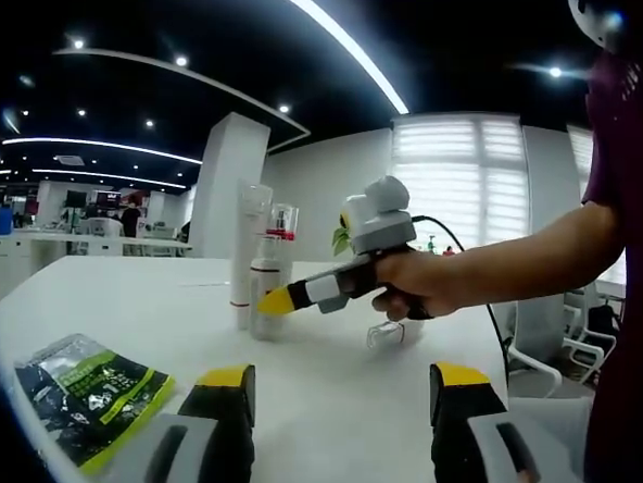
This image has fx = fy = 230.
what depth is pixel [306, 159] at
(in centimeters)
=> 353.0
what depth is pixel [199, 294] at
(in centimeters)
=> 38.6
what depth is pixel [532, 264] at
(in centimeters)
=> 15.2
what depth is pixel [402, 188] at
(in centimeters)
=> 22.3
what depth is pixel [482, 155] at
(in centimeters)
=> 201.7
